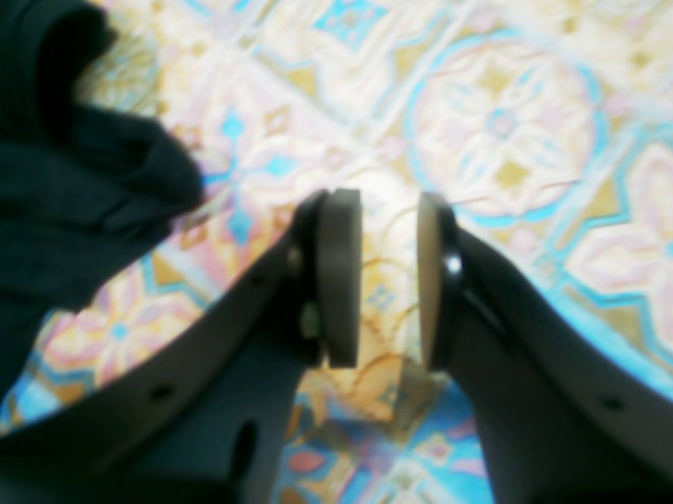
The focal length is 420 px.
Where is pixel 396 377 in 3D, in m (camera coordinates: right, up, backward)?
(0.025, -0.051, -0.169)

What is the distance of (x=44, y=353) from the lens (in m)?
0.198

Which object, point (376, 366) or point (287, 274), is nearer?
point (287, 274)

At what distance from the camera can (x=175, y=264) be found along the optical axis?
0.626 ft

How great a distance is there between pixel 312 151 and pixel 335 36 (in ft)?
0.177

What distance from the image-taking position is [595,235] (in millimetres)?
159

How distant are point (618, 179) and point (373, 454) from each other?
0.149m

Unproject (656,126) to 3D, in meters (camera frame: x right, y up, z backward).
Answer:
(0.132, 0.052, -0.159)

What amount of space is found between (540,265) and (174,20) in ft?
0.653

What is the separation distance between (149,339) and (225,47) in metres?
0.135

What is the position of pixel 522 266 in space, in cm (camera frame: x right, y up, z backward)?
(7.6, -0.6, -16.3)

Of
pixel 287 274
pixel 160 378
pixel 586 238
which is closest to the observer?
pixel 160 378

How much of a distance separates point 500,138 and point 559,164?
1.04 inches

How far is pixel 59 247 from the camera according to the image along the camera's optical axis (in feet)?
0.631

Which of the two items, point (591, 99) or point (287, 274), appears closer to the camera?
point (287, 274)

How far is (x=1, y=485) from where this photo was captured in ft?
0.140

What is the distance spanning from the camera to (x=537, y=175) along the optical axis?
166mm

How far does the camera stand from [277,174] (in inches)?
7.33

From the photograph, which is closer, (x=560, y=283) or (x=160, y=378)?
(x=160, y=378)

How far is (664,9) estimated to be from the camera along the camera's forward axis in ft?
0.531

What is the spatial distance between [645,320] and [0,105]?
0.921 feet

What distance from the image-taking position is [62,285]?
19.2cm

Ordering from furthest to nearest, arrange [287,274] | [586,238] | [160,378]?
1. [586,238]
2. [287,274]
3. [160,378]
